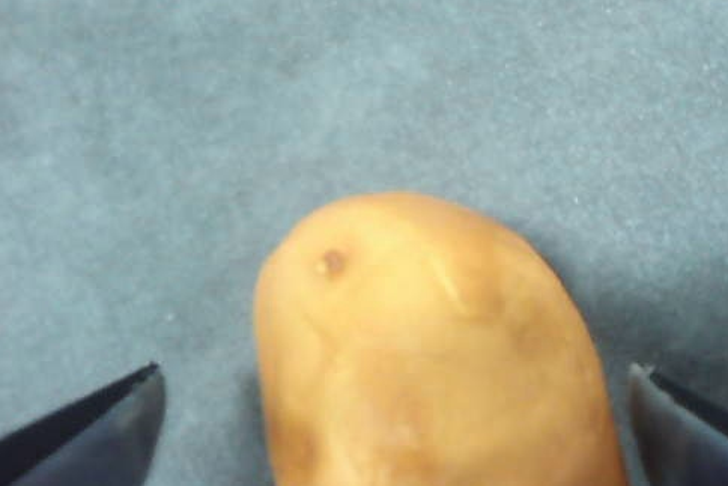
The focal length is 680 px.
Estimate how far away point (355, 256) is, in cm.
12.8
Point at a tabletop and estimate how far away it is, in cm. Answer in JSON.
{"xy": [367, 42], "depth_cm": 18.6}
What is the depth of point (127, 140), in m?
0.180
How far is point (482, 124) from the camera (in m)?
0.178
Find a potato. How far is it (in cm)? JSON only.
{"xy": [435, 405], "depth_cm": 10.9}
